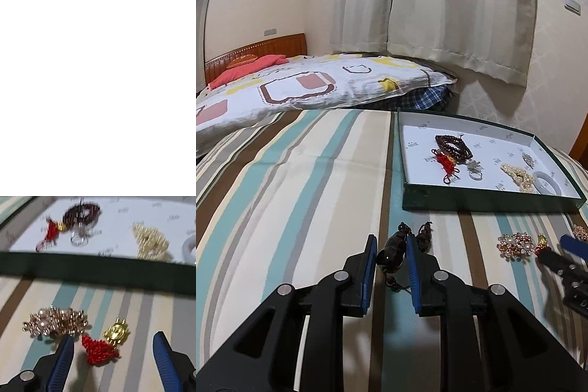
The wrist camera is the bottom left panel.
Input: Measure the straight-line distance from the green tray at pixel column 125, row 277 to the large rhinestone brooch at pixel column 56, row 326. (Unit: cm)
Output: Straight line: 6.9 centimetres.
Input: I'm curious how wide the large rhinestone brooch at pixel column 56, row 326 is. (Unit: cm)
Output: Just about 2.6 centimetres.
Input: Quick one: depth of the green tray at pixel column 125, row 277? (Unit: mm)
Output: Roughly 160 millimetres from the viewpoint.
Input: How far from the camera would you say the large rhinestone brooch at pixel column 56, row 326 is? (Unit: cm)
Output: Somewhere near 13.6 centimetres.
